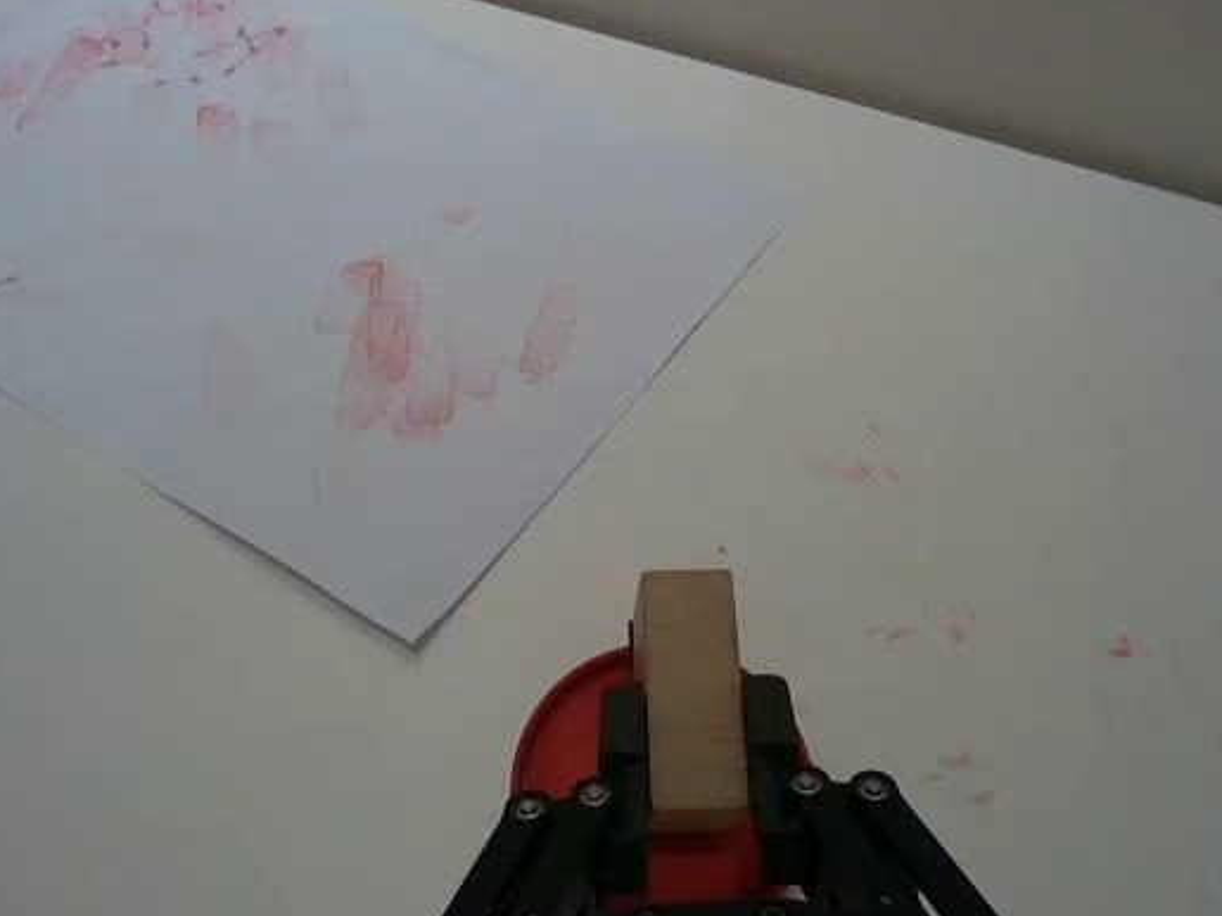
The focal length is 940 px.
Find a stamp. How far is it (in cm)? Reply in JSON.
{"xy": [691, 691], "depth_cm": 16.5}
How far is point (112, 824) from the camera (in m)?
0.190
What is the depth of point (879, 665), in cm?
23.1
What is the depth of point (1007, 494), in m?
0.263
